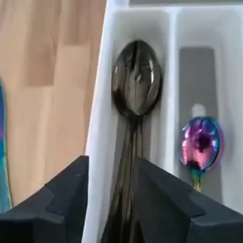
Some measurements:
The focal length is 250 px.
Need depth of the small rainbow spoon at (199, 143) from the camera. I need it in centimetres. Format: JSON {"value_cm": 20.8}
Is point (107, 105) nearer than 40 cm to the camera or not? Format: JSON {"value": true}
distance camera point (170, 67)
I need it in centimetres. Format: JSON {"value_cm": 21.7}
Could you estimate how much farther point (164, 113) is from the camera than point (172, 209), in centimetres? Format: JSON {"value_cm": 15.0}
I'd like the distance from the camera to point (133, 211). I need it in centimetres. Format: JSON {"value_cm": 19.8}
Depth estimate for point (242, 192), please. I need it in centimetres. Format: JSON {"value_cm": 20.3}
At what distance from the camera does point (220, 90) appear, in centimetres? Format: JSON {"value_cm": 24.5}
